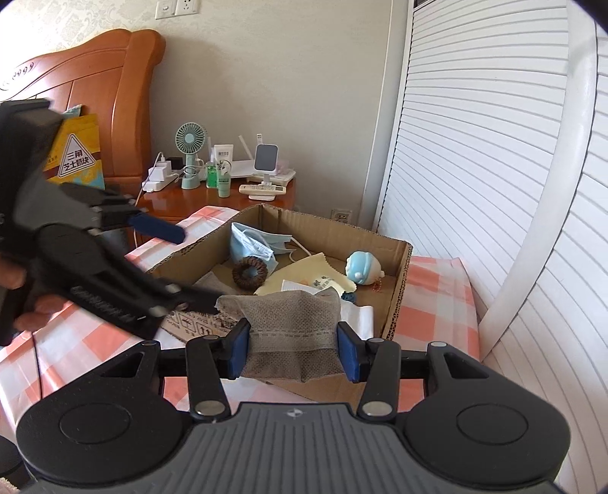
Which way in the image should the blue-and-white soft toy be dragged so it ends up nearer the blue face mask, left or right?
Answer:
left
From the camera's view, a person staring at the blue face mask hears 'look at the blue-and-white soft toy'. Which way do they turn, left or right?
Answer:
right
